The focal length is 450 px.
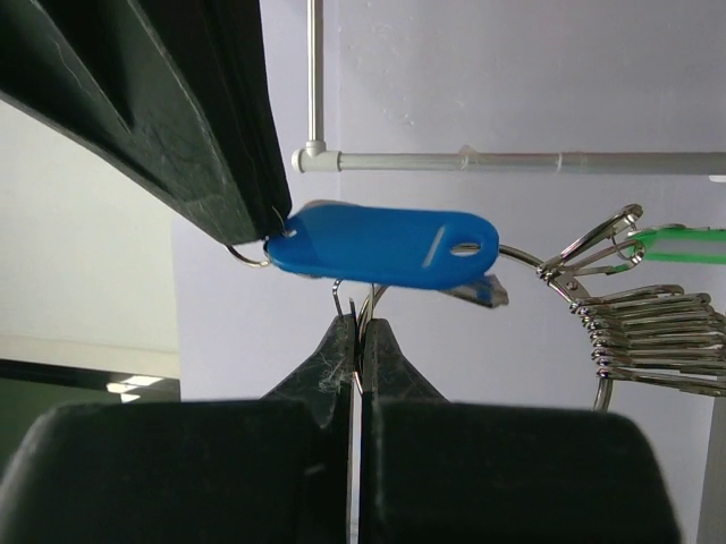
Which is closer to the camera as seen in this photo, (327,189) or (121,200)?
(327,189)

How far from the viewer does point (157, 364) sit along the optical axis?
1.036 meters

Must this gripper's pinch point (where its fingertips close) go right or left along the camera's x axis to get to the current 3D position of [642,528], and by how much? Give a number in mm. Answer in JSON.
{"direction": "right", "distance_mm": 21}

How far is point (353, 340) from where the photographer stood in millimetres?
116

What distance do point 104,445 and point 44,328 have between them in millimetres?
1334

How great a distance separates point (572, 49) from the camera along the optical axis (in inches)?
25.25

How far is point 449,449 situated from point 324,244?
0.064 metres

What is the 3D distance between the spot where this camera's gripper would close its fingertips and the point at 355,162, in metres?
0.416

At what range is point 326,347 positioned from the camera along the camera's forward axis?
0.368ft

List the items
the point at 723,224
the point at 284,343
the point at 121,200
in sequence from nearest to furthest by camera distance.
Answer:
1. the point at 723,224
2. the point at 284,343
3. the point at 121,200

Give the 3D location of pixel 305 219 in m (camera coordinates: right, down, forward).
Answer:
(-0.013, -0.012, 0.097)

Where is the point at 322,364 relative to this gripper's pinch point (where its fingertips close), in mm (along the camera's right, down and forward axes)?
(-7, 3, -51)

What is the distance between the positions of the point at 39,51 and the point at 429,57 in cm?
69.4

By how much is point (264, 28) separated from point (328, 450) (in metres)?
0.849

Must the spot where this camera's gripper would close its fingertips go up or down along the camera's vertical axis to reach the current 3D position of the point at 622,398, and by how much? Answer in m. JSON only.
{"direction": "down", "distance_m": 0.180}

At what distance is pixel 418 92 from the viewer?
0.708 metres

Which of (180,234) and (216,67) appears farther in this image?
(180,234)

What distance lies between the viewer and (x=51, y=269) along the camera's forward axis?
41.94 inches

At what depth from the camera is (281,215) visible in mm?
98

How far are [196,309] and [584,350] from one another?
71.6 cm

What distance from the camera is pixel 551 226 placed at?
2.259 feet

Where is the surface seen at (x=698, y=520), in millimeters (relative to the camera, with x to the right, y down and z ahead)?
(525, 387, 689)

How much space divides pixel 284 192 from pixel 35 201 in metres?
1.214

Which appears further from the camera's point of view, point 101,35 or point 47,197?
point 47,197

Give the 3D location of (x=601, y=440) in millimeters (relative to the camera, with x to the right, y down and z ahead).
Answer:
(18, 13, 33)

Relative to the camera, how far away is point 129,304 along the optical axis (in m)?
1.027

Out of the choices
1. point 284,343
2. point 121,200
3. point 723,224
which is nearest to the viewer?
point 723,224
